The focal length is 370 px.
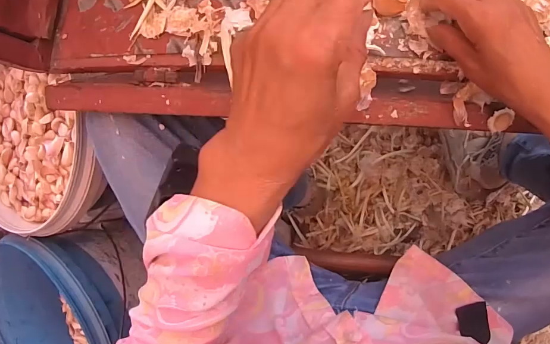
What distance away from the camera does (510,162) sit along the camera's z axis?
0.512 m

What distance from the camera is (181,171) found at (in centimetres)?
24.5

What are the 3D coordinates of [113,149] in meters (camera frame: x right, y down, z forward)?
(-0.166, -0.019, 0.348)

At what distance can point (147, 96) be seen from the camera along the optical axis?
0.310m

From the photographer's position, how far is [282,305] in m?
0.348

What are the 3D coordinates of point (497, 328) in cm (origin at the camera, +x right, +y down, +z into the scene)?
(21.7, 16.7, 29.5)

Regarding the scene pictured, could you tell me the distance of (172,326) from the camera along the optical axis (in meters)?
0.230

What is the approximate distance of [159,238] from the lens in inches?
8.66

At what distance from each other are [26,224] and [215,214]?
46.1cm

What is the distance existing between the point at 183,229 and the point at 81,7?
267mm

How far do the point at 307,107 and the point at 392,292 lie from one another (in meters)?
0.252

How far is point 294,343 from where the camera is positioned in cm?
31.9

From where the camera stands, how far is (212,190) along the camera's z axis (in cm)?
20.7

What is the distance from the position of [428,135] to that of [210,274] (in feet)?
1.810

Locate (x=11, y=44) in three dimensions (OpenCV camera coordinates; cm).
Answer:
(-25.1, -10.6, 26.1)

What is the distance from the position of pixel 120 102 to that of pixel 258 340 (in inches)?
10.45

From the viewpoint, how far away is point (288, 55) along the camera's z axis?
163mm
